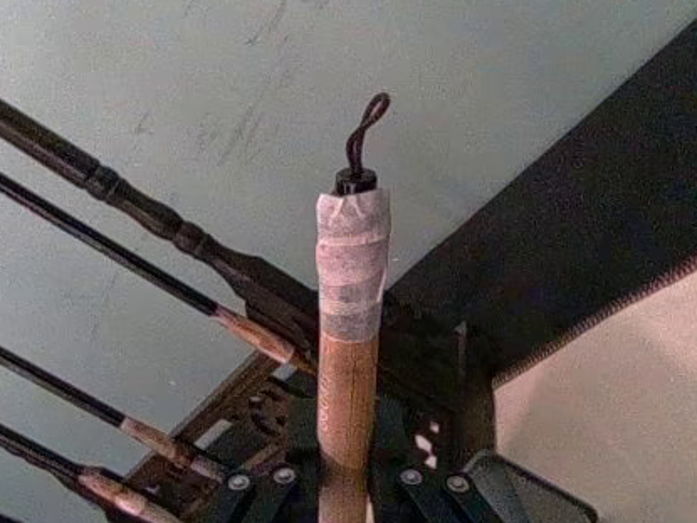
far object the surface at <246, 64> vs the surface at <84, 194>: The surface at <84, 194>.
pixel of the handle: <348, 384>
